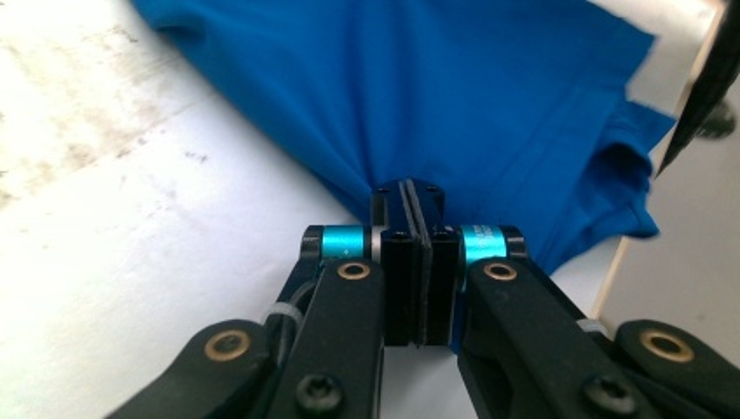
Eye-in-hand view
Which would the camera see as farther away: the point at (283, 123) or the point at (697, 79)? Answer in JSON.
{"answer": "point at (697, 79)"}
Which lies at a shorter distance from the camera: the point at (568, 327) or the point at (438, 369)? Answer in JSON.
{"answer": "point at (568, 327)"}
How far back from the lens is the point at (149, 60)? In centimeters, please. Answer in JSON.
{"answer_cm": 13.9}
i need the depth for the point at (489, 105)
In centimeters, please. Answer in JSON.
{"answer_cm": 14.9}
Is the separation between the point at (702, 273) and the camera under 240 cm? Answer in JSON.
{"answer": true}
